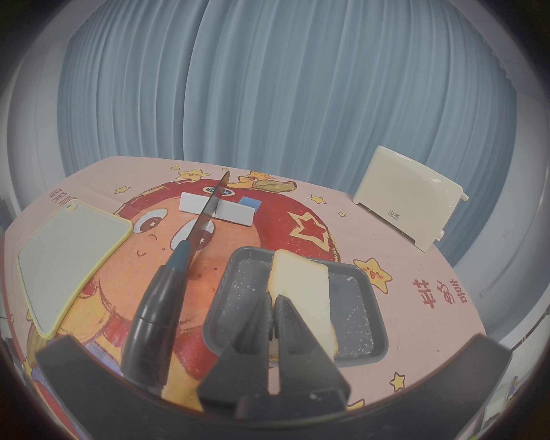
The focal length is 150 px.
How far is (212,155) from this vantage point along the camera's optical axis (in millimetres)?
863

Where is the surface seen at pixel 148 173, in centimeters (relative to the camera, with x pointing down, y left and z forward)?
(-11.9, 31.9, 29.7)

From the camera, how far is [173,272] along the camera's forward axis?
2.63 inches

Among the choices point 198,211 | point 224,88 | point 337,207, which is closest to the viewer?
point 198,211

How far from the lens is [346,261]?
0.19 metres

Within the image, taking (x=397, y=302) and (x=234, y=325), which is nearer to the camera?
(x=234, y=325)

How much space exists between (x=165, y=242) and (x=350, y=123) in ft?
3.20

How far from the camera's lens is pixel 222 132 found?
79.0 centimetres

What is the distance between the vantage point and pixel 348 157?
31.41 inches

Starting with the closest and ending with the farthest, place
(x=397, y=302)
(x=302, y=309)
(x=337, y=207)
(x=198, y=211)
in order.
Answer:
1. (x=302, y=309)
2. (x=397, y=302)
3. (x=198, y=211)
4. (x=337, y=207)

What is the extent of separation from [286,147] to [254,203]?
2.214ft

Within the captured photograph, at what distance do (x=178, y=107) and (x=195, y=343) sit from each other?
1.13m

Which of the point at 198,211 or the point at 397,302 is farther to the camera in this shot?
the point at 198,211

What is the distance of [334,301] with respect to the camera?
13.3 cm

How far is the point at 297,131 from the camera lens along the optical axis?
29.65 inches

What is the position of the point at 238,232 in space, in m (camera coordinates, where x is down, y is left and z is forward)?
(0.016, 0.048, 0.198)

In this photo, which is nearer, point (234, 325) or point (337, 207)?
point (234, 325)

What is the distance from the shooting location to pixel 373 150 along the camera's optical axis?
76.8cm

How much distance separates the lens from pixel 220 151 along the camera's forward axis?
2.800ft

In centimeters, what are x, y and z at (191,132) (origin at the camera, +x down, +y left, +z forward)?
(-54.6, 51.4, 76.9)

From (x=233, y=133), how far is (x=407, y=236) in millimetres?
959

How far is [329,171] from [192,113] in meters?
0.91

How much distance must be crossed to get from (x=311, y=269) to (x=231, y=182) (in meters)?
0.28
